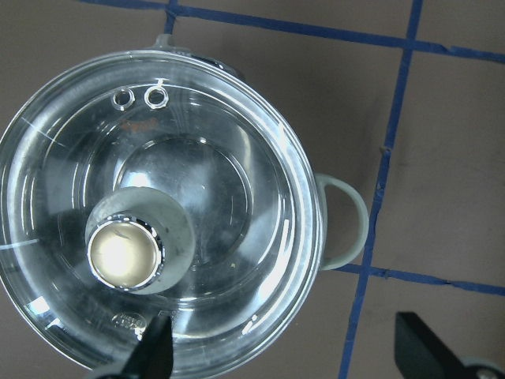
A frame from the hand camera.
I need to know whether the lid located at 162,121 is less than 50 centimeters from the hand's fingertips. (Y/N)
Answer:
Y.
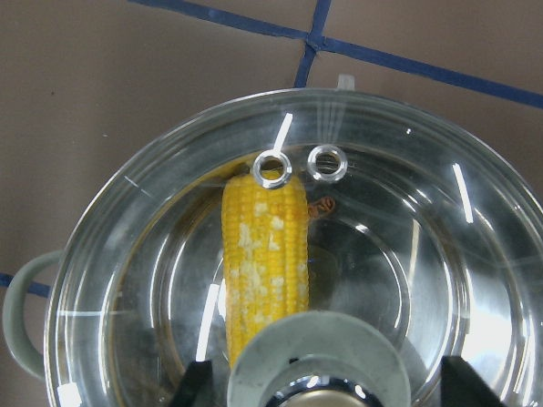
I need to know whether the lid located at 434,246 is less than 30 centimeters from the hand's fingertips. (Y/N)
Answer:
Y.
